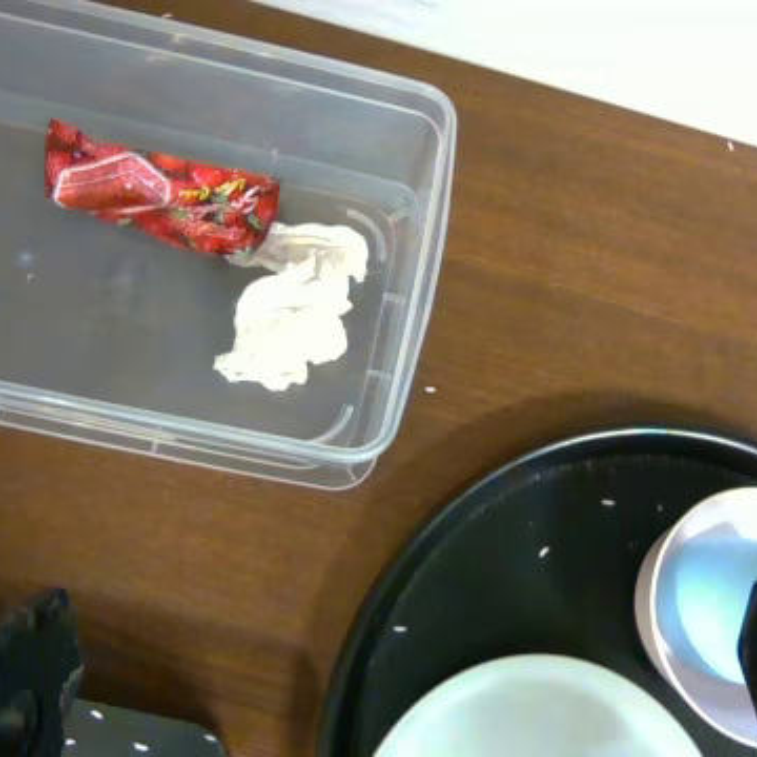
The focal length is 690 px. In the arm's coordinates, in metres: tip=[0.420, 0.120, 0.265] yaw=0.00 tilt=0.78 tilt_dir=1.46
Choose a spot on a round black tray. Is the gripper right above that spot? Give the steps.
Round black tray: pixel (478, 600)
Where the gripper would land: (359, 608)
Error right in the picture ~ 0.062 m
Error up in the picture ~ 0.005 m
Picture right, in the arm's axes = (cos(yaw), sin(yaw)) = (cos(0.00), sin(0.00)) = (1.000, 0.000)
Picture up, in the arm's axes = (-sin(yaw), cos(yaw)) = (0.000, 1.000)
Move = error right * picture right + error up * picture up = 0.062 * (1.000, 0.000) + 0.005 * (0.000, 1.000) = (0.062, 0.005) m
Target = tip + move = (0.420, 0.120) + (0.062, 0.005) = (0.482, 0.125) m
Length of the move = sqrt(0.062**2 + 0.005**2) = 0.062 m
Lined up (within 0.02 m)? 0.062 >= 0.02, so no
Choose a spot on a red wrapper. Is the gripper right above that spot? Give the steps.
Red wrapper: pixel (207, 207)
Where the gripper would land: (359, 608)
Error right in the picture ~ -0.093 m
Error up in the picture ~ 0.212 m
Picture right, in the arm's axes = (cos(yaw), sin(yaw)) = (cos(0.00), sin(0.00)) = (1.000, 0.000)
Picture up, in the arm's axes = (-sin(yaw), cos(yaw)) = (0.000, 1.000)
Move = error right * picture right + error up * picture up = -0.093 * (1.000, 0.000) + 0.212 * (0.000, 1.000) = (-0.093, 0.212) m
Target = tip + move = (0.420, 0.120) + (-0.093, 0.212) = (0.327, 0.332) m
Length of the move = sqrt((-0.093)**2 + 0.212**2) = 0.232 m
Lined up (within 0.02 m)? 0.232 >= 0.02, so no
